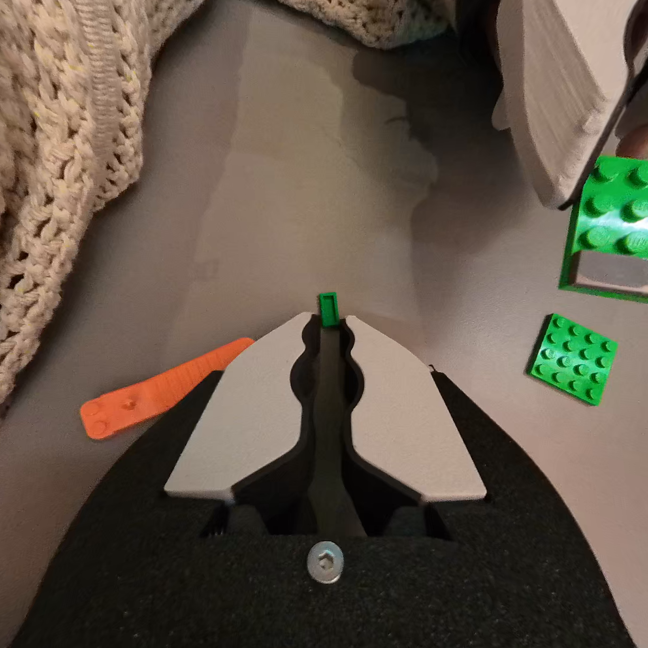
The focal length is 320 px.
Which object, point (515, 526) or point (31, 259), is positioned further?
point (31, 259)

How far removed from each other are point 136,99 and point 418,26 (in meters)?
0.149

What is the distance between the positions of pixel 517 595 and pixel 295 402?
0.056 meters

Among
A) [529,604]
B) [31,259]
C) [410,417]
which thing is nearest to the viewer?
[529,604]

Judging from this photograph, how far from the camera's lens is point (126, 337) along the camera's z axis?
144 mm

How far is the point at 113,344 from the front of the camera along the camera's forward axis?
14.3 centimetres

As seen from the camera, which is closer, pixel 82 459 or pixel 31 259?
pixel 31 259

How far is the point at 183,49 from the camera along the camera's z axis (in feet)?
0.602

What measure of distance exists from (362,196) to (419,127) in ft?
0.169

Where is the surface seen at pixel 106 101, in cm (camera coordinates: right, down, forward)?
(-7.3, -7.4, 11.3)

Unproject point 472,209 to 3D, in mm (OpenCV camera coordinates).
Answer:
(75, -57, 164)

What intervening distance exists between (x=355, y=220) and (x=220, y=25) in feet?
0.452

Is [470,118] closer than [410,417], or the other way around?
[410,417]

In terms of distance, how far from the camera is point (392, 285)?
15.3cm

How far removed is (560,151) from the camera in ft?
0.249

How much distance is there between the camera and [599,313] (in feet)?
0.497

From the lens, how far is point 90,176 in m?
0.112

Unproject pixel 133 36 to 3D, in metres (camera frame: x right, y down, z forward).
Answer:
(-0.066, -0.098, 0.117)

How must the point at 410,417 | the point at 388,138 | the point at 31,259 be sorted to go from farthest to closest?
the point at 388,138, the point at 31,259, the point at 410,417

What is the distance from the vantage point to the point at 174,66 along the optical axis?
0.181 m

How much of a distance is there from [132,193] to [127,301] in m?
0.056

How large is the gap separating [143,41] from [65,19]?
0.047 meters

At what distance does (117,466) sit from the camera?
0.217 feet
